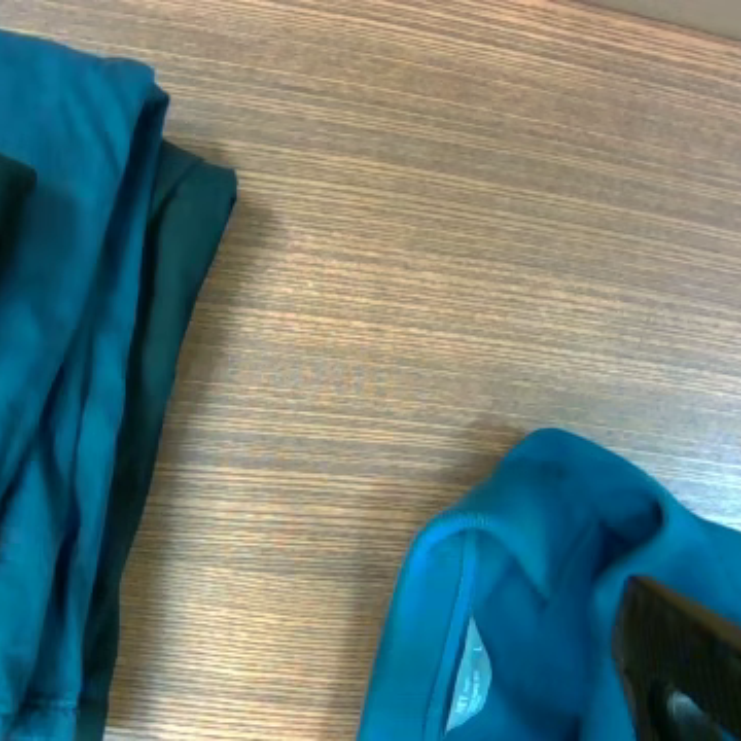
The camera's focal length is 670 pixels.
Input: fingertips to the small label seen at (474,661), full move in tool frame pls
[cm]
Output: 7 right, 15 down, 12 forward
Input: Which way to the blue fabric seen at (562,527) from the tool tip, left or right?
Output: right
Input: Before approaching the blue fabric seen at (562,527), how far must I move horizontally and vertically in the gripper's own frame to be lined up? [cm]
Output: 10 right, 10 down
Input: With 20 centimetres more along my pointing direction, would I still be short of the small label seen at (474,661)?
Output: Nope
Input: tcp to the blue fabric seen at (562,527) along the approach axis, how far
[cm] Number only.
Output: 14
